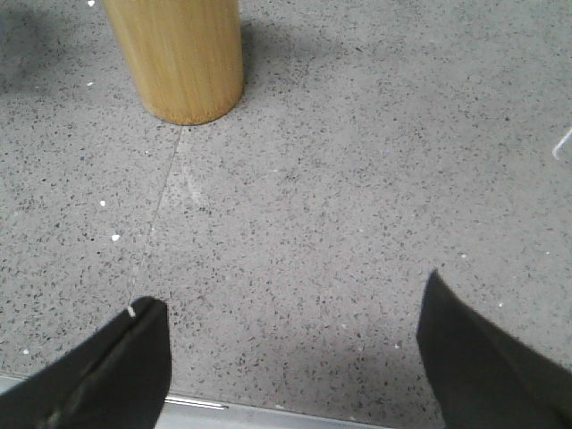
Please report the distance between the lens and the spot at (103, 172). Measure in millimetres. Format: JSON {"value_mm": 305}
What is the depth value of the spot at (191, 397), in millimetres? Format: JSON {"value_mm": 240}
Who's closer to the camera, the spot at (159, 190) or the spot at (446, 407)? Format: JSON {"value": "spot at (446, 407)"}
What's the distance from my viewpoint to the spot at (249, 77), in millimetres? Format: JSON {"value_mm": 346}
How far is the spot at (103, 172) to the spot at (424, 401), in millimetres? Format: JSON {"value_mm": 247}
